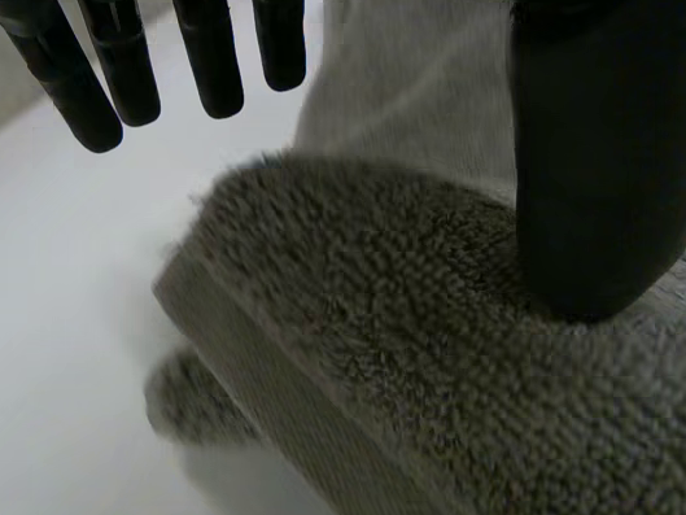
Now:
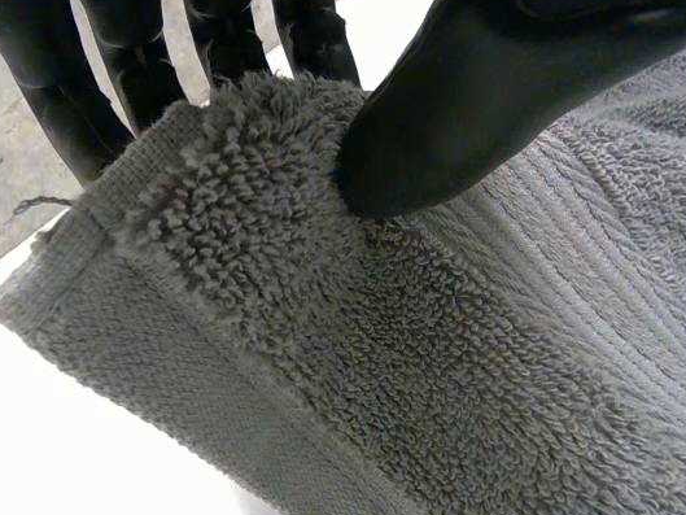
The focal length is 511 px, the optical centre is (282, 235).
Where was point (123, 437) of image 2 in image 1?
[6, 463]
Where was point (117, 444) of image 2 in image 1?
out of view
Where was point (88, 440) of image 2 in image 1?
out of view
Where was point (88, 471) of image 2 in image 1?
out of view
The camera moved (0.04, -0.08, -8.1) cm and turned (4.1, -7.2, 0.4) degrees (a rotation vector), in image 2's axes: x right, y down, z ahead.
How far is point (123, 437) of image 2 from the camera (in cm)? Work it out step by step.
In image 1: (6, 463)
Lens distortion: small
Corrected for the turn = (6, 463) rotated by (-4.1, 7.2, -0.4) degrees = (78, 495)
Shift in y = 495 - 437 = 58 px
Pixels from centre = 495 - 235 = 260 px
Depth = (focal length * move down - pixels from centre * move ahead) / shift = (511 * (-0.08) - 260 * (-8.1)) / 58 = (-40.88 - (-2106)) / 58 = 2065.12 / 58 = 35.6 cm
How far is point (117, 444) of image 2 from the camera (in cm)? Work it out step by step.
In image 1: out of view, so can't triangulate
Estimated depth: about 35.3 cm
